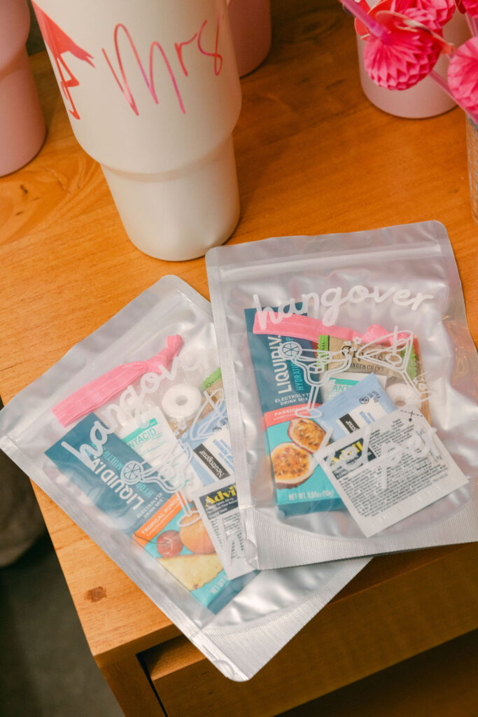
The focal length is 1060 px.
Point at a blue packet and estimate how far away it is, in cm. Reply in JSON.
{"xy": [290, 421], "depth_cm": 66.2}
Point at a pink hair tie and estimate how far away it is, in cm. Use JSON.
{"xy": [318, 330], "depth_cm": 70.0}
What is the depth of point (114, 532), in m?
0.645
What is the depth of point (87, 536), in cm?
65.0
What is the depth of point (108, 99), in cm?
63.7
